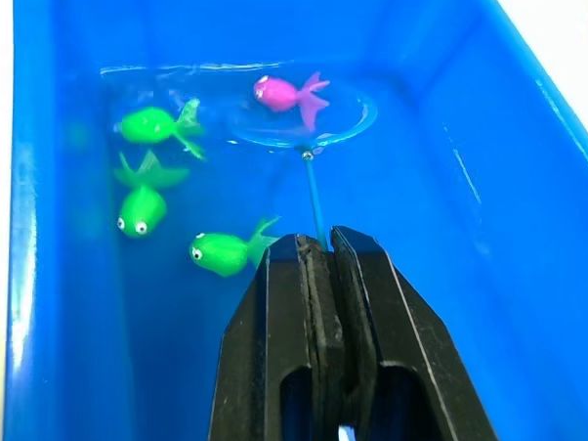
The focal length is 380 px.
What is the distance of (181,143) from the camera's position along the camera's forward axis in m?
0.189

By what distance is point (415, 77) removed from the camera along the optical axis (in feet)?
0.749

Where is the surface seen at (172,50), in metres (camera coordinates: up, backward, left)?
(0.084, -0.186, 0.060)

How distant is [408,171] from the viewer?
0.210m

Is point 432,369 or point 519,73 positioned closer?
point 432,369

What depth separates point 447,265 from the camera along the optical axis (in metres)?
0.191

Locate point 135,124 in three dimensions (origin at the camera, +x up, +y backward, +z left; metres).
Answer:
(0.045, -0.176, 0.074)

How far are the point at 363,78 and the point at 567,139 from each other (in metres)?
0.113

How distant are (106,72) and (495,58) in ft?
0.623

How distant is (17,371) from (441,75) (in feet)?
0.740

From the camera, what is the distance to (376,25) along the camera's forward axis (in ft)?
0.664

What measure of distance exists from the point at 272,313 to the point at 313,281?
0.038ft

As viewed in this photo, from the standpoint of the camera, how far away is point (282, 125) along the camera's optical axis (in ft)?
0.666

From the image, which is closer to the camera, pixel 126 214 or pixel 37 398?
pixel 37 398

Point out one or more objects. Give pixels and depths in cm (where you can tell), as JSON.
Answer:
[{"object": "net", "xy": [302, 128]}, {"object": "green toy fish", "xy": [223, 253], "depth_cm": 15.6}, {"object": "pink fish", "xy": [283, 91], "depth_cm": 19.7}, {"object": "tub", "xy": [528, 158]}]

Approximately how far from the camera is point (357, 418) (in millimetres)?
62

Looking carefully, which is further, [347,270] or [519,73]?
[519,73]

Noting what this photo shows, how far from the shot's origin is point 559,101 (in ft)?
0.523
